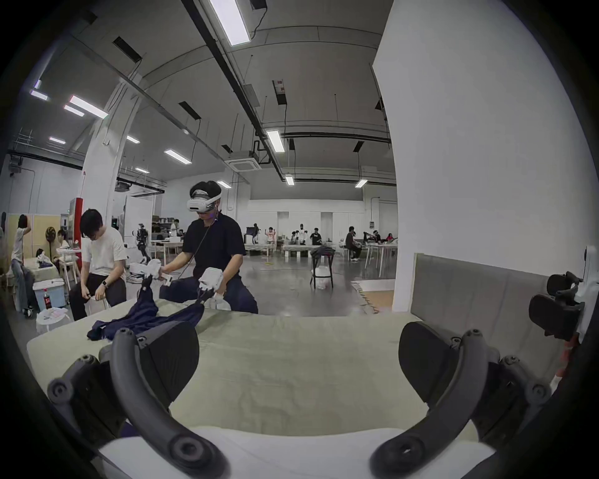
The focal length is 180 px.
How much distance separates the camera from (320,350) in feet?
2.104

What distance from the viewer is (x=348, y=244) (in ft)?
22.474

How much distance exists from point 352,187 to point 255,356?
9692mm

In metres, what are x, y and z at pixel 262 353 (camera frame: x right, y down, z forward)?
(-0.151, 0.454, 0.609)

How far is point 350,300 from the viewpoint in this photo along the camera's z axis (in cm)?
249.3

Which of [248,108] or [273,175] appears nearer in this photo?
[248,108]

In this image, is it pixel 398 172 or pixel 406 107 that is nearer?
pixel 406 107

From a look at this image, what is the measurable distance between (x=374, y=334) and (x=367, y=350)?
14.6 centimetres

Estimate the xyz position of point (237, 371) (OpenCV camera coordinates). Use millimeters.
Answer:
(-215, 455, 478)

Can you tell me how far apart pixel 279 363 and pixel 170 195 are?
12.471 metres

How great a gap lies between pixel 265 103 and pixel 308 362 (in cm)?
663.6

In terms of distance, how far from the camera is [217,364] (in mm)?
498

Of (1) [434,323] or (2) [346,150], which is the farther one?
(2) [346,150]

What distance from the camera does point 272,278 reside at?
390.9 centimetres

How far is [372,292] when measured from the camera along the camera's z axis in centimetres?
274.3

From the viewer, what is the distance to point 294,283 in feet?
11.717

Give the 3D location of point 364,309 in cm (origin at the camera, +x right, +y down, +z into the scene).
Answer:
(84.3, 90.9, 210.5)

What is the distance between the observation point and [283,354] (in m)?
0.608

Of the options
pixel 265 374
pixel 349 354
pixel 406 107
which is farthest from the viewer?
pixel 406 107

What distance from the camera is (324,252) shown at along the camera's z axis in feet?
10.131

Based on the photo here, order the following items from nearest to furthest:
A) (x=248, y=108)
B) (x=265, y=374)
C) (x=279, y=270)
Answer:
(x=265, y=374) < (x=248, y=108) < (x=279, y=270)

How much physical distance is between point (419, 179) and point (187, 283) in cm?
189.6

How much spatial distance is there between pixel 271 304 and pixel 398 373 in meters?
2.118
